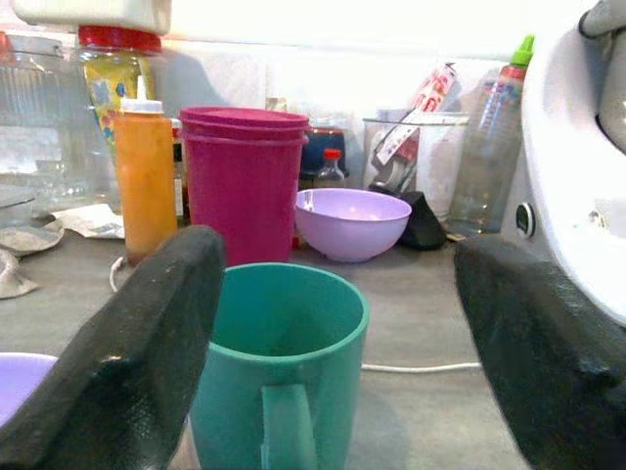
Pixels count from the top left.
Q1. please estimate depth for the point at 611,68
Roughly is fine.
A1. About 16 inches

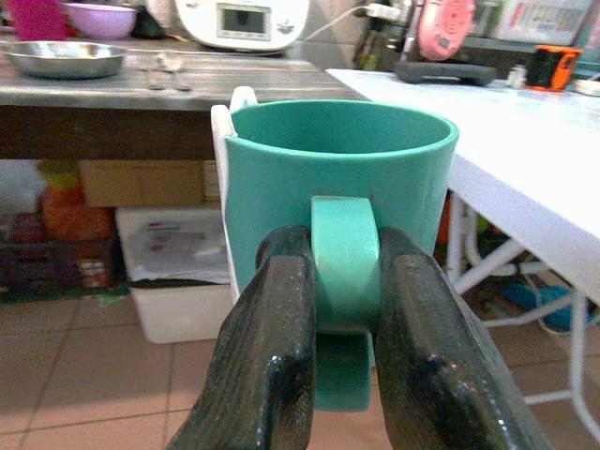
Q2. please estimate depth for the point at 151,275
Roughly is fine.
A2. About 35 inches

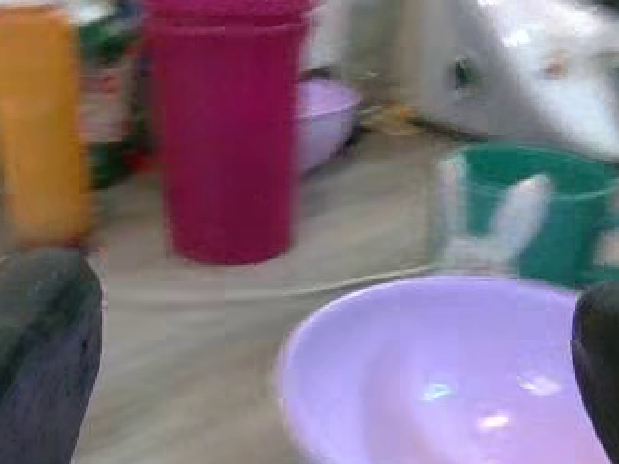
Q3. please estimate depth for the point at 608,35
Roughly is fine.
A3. About 26 inches

